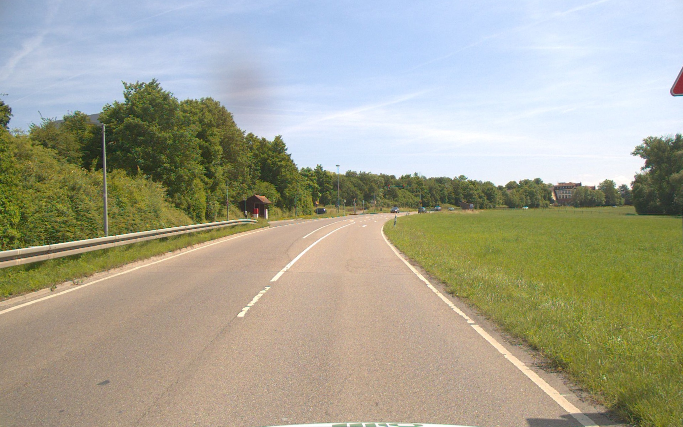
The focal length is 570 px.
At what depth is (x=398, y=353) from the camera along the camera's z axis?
20.4ft

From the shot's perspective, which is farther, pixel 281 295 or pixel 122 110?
pixel 122 110

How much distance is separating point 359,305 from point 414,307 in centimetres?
89

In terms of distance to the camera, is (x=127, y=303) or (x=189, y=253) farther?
(x=189, y=253)

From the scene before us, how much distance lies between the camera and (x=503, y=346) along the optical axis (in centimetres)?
655

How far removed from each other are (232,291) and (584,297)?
19.8ft

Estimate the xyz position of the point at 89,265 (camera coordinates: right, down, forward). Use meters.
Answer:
(-6.11, 1.25, 13.63)

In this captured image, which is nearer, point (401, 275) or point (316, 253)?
point (401, 275)

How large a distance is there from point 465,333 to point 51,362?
4720 mm

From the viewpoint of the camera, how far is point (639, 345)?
5.73 m

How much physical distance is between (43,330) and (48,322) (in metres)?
0.76

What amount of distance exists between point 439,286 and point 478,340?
493 centimetres

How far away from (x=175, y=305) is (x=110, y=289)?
2823mm

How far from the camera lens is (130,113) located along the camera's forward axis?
46.7 metres

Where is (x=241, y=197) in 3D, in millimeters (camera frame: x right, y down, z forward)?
(-12765, -1447, 69175)

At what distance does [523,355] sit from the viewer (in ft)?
20.4

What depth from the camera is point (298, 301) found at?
9.63 meters

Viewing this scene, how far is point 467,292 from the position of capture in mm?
10373

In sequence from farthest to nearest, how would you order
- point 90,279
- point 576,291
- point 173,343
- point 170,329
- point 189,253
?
1. point 189,253
2. point 90,279
3. point 576,291
4. point 170,329
5. point 173,343

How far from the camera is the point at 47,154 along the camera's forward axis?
3414 cm

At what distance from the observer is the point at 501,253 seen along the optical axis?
18522 mm

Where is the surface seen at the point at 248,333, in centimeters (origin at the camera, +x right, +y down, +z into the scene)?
(-120, 143, 697)

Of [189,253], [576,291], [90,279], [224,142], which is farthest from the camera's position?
[224,142]
